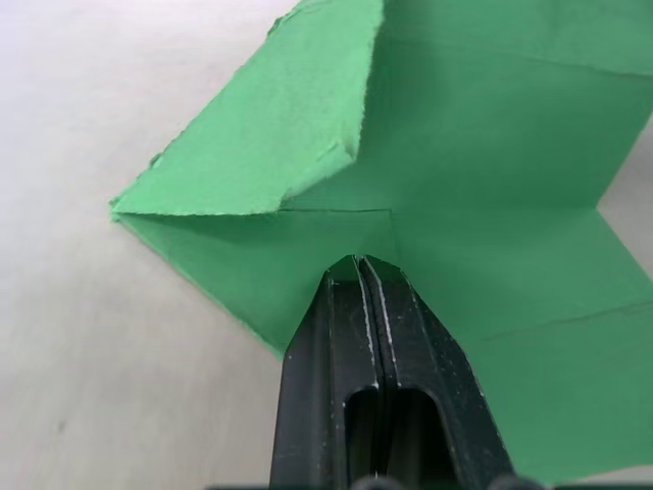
Out of point [194, 383] and point [384, 320], closest to the camera is point [384, 320].
In camera coordinates, point [222, 322] has a depth of 0.092 m.
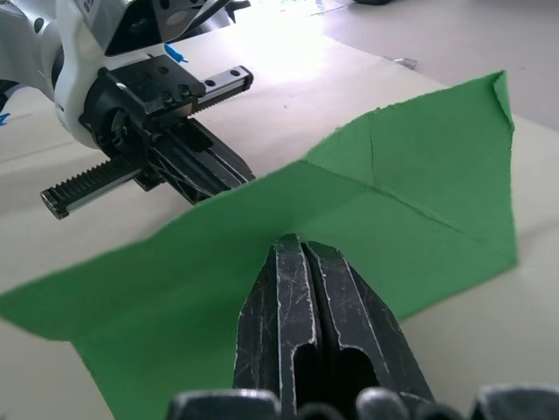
Out of point [458, 201] and point [264, 328], closest to the camera is point [264, 328].
In camera coordinates, point [174, 156] has a depth of 0.155 m.
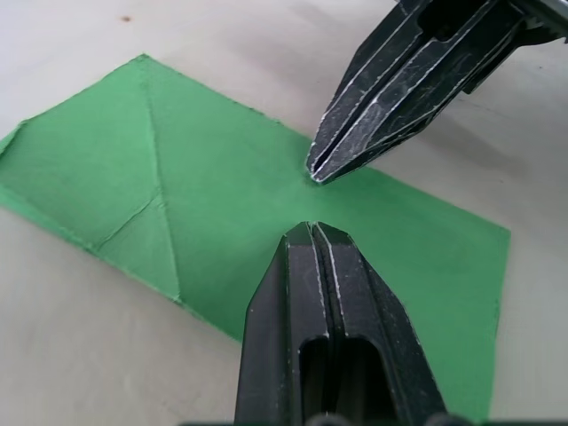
Out of point [330, 290] and point [9, 193], closest to the camera is point [330, 290].
In camera coordinates, point [56, 207] has a depth of 0.094 m.
